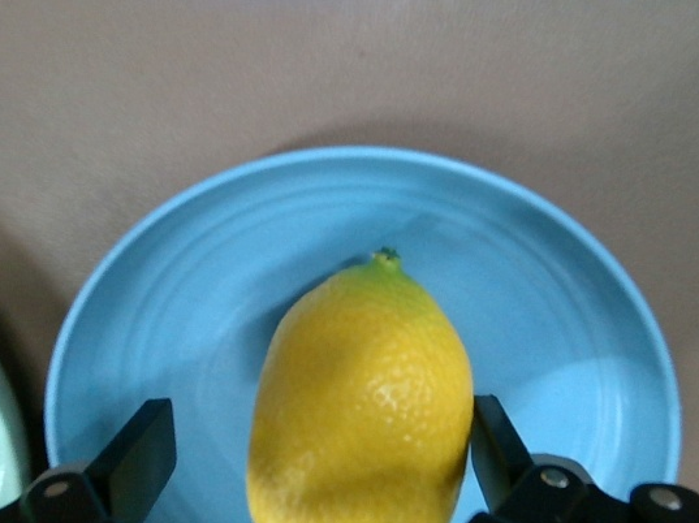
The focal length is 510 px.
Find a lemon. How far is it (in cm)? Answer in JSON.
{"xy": [361, 401], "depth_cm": 12.0}
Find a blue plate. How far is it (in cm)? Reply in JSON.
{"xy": [564, 297], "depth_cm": 15.7}
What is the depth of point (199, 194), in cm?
14.0
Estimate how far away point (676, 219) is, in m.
0.167
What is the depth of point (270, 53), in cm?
16.0
